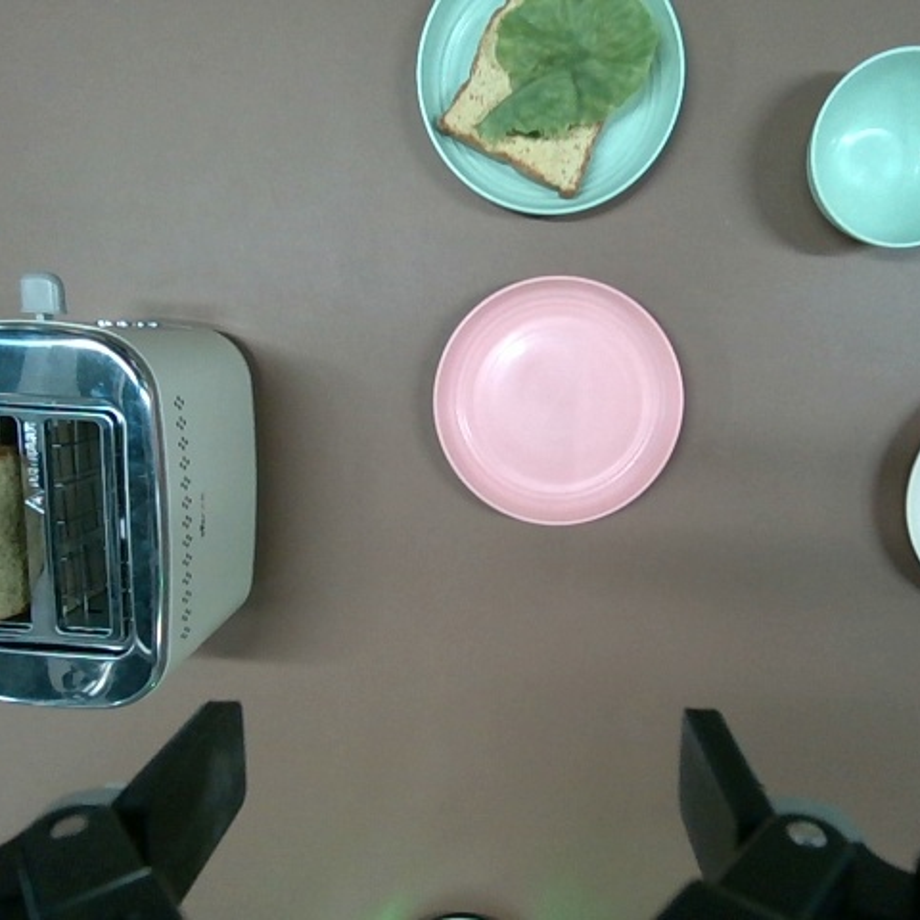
Q1. After turning this image 90 degrees to the right, is the toaster in the top or bottom half?
A1. top

Q2. Would cropping away the left half of the photo leave the toaster in it?
A2. no

